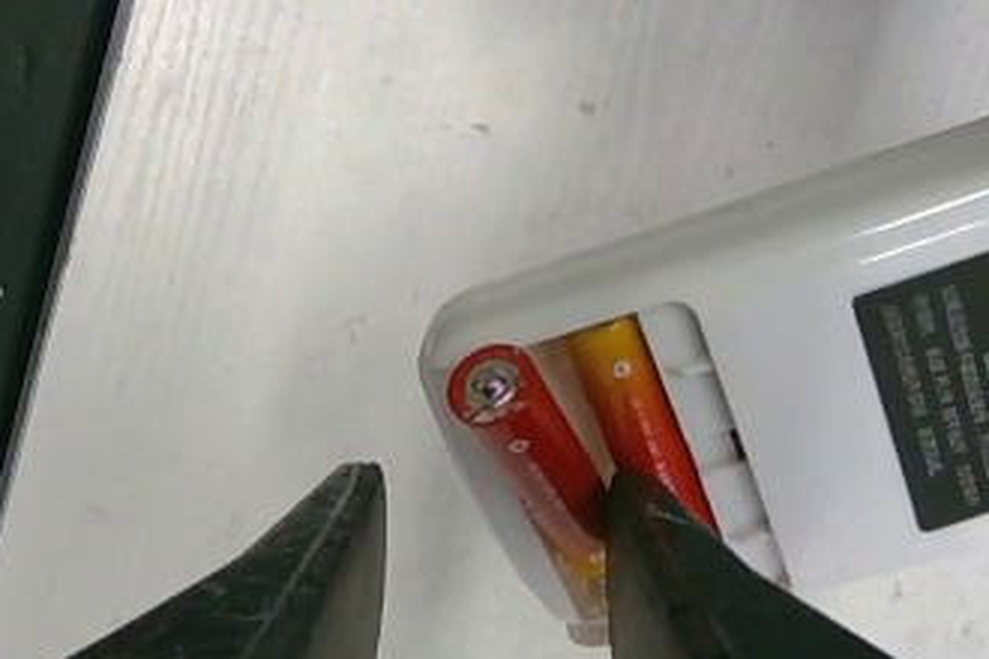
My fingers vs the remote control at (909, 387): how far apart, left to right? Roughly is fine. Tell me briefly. 0.05 m to the right.
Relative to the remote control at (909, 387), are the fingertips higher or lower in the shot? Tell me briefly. In the shot, the fingertips appear lower than the remote control at (909, 387).
